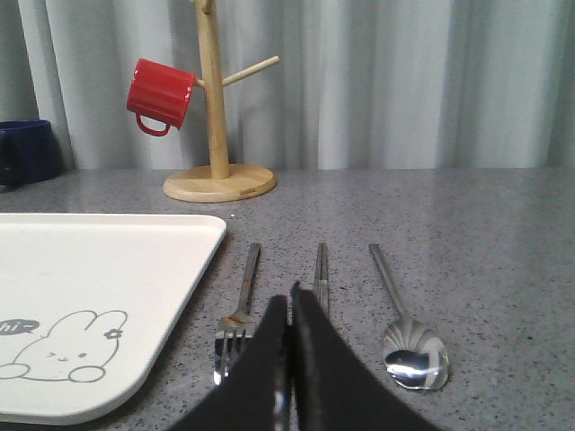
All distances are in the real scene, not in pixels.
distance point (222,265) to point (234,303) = 2.5 in
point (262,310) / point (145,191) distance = 13.0 in
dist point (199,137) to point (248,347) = 24.7 in
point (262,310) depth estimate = 12.4 in
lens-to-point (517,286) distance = 13.3 in
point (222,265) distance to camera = 15.0 in
